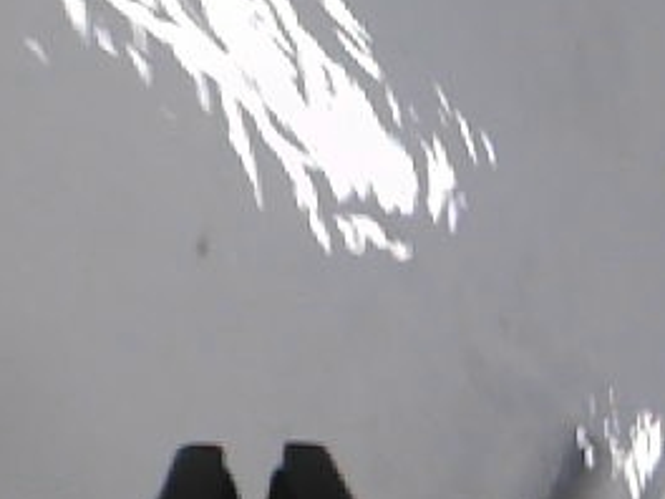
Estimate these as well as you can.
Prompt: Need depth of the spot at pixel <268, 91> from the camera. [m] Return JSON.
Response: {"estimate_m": 0.225}

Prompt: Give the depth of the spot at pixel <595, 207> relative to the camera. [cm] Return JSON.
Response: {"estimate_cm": 28.4}

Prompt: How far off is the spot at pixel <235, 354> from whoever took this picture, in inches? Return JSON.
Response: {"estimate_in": 8.8}

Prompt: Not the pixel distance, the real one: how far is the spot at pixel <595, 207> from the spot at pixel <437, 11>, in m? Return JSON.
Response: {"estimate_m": 0.064}

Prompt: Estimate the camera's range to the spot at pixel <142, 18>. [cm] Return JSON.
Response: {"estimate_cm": 20.7}

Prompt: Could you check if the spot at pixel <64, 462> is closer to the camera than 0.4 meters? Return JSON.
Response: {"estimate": true}

